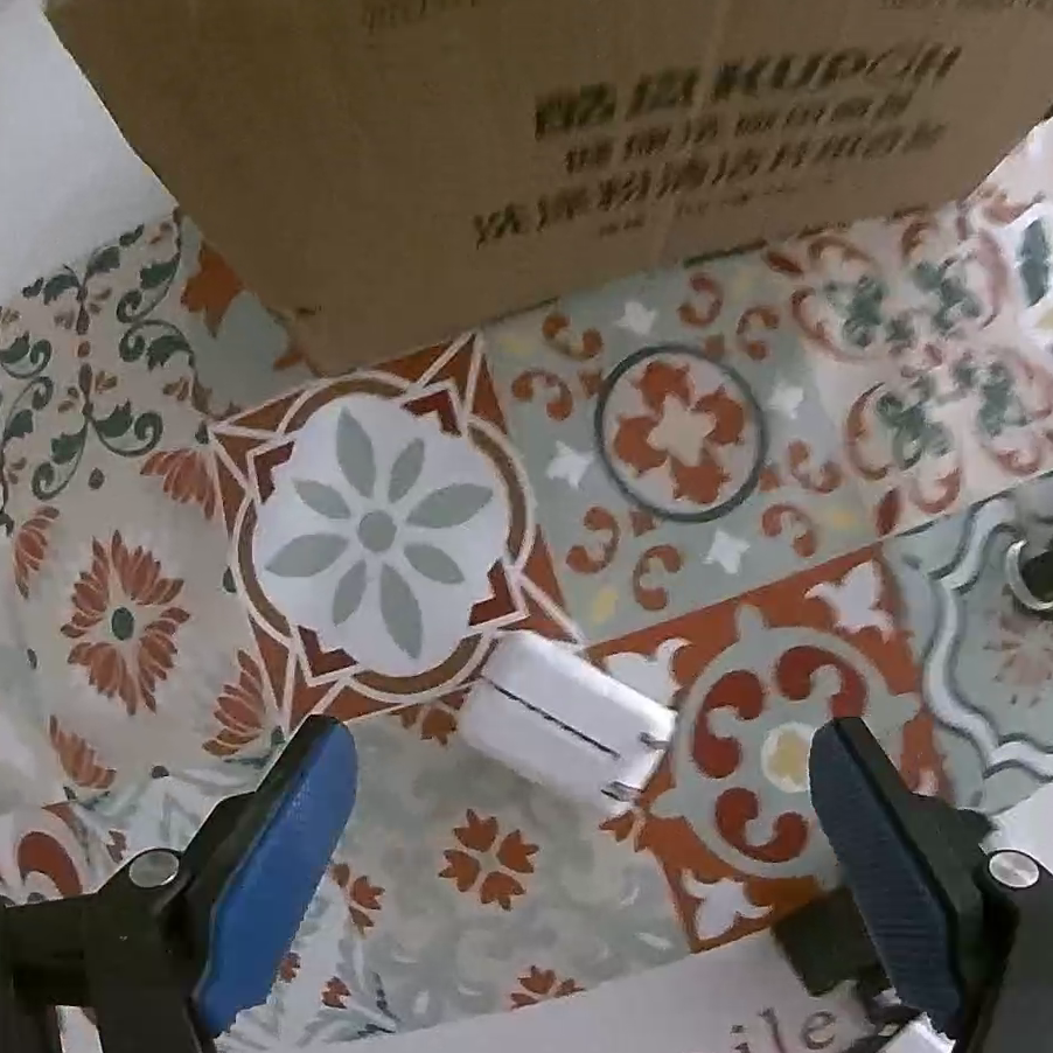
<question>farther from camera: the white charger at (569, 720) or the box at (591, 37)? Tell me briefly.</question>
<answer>I'd go with the white charger.</answer>
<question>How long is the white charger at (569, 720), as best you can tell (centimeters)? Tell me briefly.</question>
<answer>4.4cm or so.</answer>
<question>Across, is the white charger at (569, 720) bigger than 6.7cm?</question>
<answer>no</answer>
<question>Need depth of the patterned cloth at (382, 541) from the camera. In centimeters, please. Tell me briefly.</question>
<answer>Roughly 20.3cm from the viewpoint.</answer>
